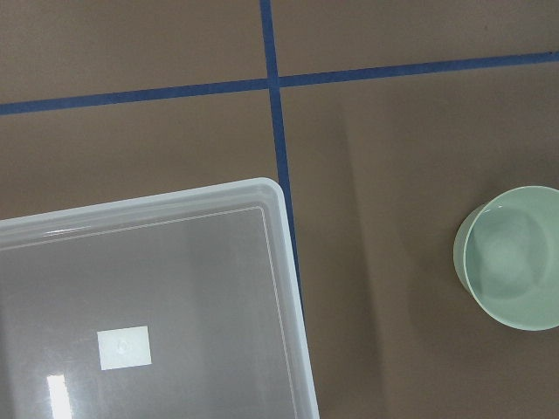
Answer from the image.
What distance is pixel (389, 269) from the camera at in cm? Round it. Just the number.
37
Estimate depth: the bowl @ (515, 263). [cm] Round it. Just the number.
38
Give the depth of pixel (526, 241) relative to the camera. [cm] Round it. Just the number.
38
Depth reading at pixel (417, 276) in cm? Round it. Just the number.
38
